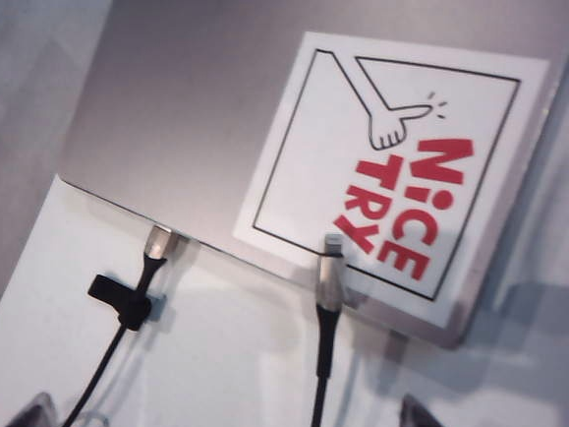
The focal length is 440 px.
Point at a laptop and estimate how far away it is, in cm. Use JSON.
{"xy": [264, 127], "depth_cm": 19.0}
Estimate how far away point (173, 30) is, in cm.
22.6
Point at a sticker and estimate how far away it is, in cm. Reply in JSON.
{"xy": [388, 152], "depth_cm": 16.1}
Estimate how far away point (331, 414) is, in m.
0.178
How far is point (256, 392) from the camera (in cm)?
19.6
